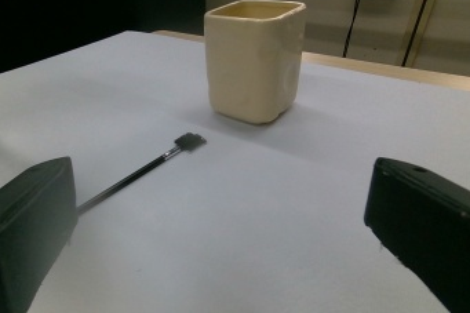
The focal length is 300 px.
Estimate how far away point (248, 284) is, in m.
0.180
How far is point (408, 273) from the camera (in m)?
0.176
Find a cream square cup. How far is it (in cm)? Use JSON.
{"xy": [254, 26], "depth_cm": 26.0}
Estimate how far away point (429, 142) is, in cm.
27.3
